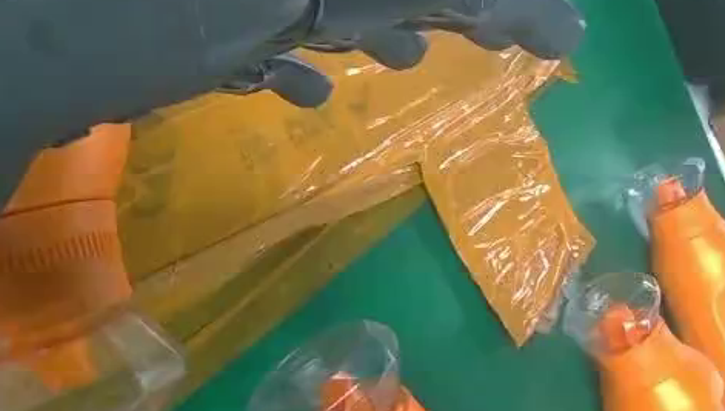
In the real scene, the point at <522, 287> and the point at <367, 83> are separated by 6.1 in, point to point.
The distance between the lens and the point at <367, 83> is 13.5 in.
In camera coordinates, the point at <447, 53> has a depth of 15.7 in.
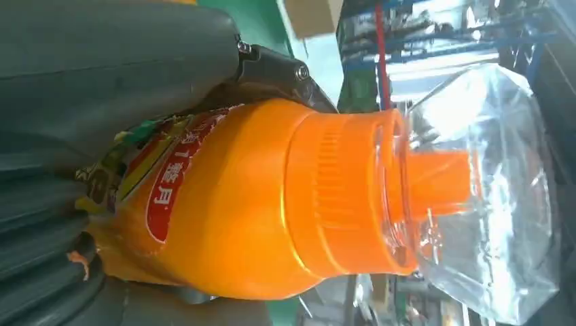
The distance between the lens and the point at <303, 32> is 34.7 in.
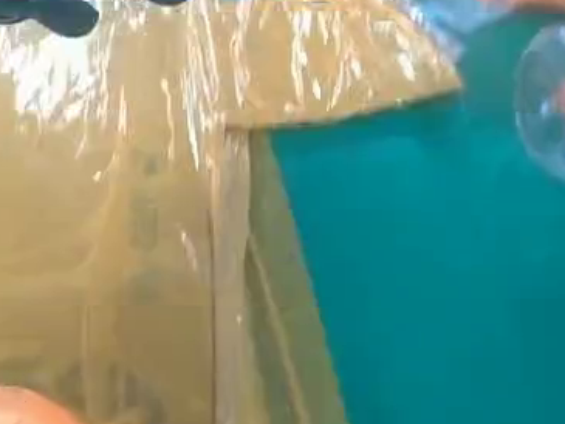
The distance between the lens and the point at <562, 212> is 11.6 in.
